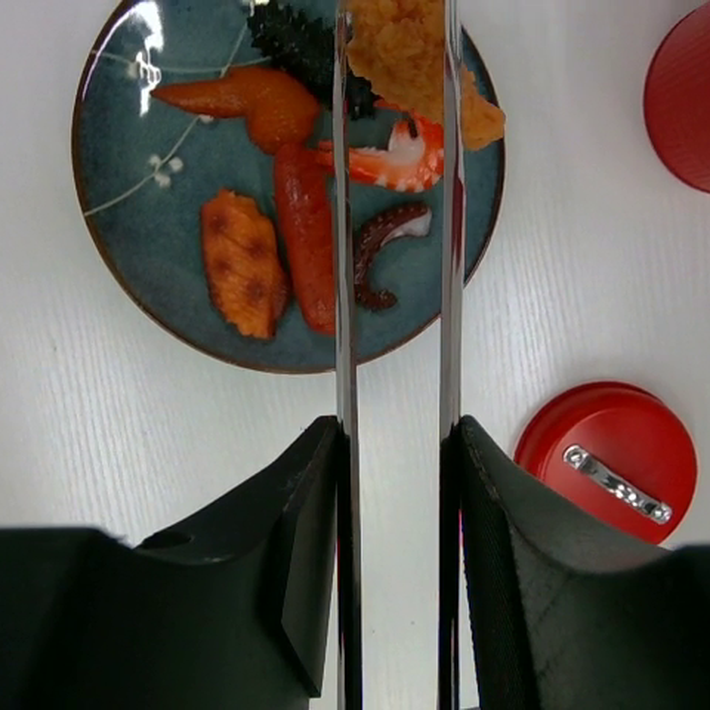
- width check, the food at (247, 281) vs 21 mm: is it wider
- Yes.
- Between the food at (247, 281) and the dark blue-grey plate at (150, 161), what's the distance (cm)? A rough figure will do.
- Approximately 8 cm.
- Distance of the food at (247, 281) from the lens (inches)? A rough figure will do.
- Approximately 11 in.
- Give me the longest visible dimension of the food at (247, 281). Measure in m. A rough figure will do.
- Approximately 0.07 m.
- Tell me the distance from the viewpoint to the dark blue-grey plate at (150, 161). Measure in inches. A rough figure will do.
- Approximately 11 in.
